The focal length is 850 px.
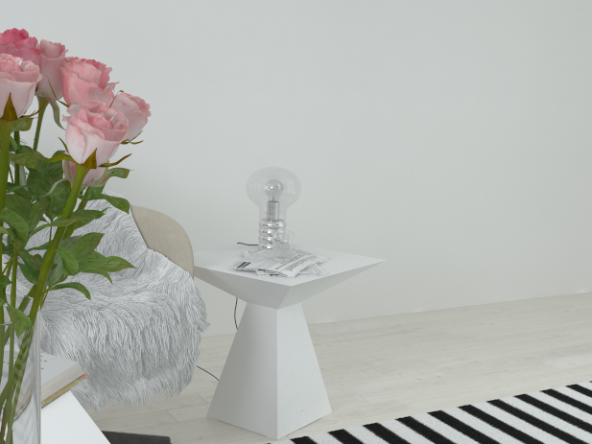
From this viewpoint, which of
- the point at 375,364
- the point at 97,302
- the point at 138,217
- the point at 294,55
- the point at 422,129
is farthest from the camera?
the point at 422,129

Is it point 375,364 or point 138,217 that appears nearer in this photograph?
point 138,217

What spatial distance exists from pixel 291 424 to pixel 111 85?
1.88m

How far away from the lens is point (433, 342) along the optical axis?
3629 millimetres

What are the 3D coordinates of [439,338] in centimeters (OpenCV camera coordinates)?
(63, 51, 370)

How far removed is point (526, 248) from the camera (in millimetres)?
4413

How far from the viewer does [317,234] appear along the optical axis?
3.80m

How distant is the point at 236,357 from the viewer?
2700 mm

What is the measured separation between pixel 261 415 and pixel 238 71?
1.50m

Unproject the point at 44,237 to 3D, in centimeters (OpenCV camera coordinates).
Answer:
(-75, 5, 259)

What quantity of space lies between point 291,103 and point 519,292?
1692 millimetres

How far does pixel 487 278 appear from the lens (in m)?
4.32

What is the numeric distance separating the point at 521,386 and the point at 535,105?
5.70ft

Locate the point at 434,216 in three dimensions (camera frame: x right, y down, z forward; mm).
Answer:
(670, -28, 4093)

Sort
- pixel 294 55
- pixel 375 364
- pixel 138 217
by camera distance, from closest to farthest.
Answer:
pixel 138 217 < pixel 375 364 < pixel 294 55

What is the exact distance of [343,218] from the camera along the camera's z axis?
385 cm

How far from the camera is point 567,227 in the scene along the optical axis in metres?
4.53

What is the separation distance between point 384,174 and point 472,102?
604mm

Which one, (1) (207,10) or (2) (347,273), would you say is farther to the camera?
(1) (207,10)

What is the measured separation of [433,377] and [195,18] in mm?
1673

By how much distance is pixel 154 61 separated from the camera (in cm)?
333

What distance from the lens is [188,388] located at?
9.82ft

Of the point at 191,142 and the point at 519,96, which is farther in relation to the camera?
the point at 519,96
